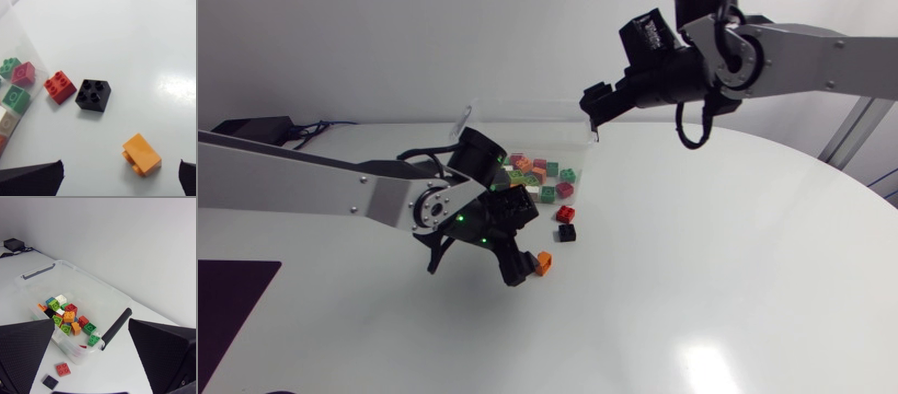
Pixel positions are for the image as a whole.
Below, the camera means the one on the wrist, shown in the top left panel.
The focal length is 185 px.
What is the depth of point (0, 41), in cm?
16.1
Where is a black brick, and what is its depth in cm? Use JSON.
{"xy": [93, 94], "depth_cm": 20.5}
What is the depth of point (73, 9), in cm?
33.9
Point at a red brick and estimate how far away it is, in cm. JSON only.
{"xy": [59, 85], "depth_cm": 22.4}
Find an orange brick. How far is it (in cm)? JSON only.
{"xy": [141, 154], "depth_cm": 15.4}
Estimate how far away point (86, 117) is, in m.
0.218
